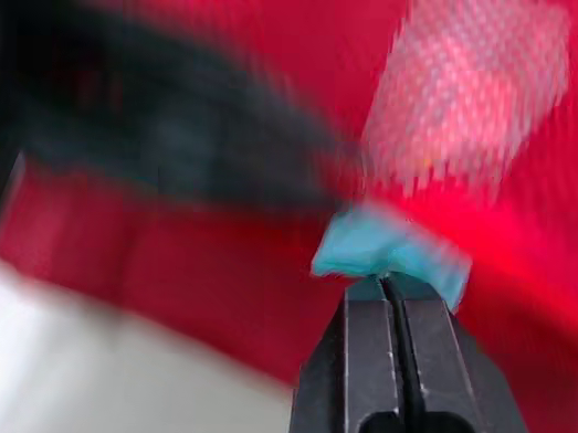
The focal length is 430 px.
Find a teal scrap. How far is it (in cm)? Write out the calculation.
Location: (385, 252)
Edges: (323, 235), (469, 273)
Size in the image = sqrt((469 - 323)^2 + (273 - 235)^2) = 151 px
Actual size: about 3.2 cm
Depth = focal length * actual size / size in the image = 430 * 3.2 / 151 = 9.1 cm
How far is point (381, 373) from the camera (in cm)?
6.0
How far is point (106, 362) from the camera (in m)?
0.12
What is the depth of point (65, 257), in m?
0.12
